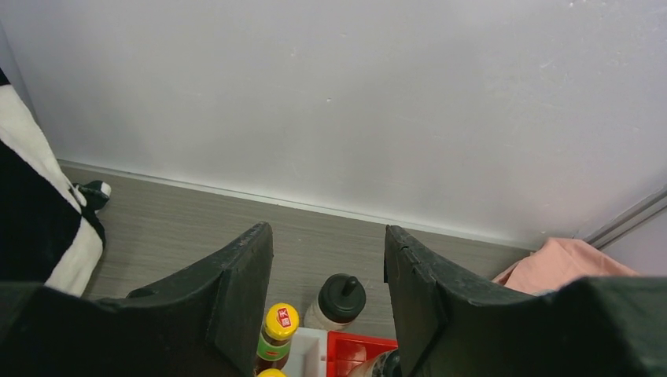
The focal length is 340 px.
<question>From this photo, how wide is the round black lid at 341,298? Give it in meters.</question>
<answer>0.058 meters</answer>
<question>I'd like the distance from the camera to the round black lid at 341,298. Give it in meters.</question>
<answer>0.444 meters</answer>
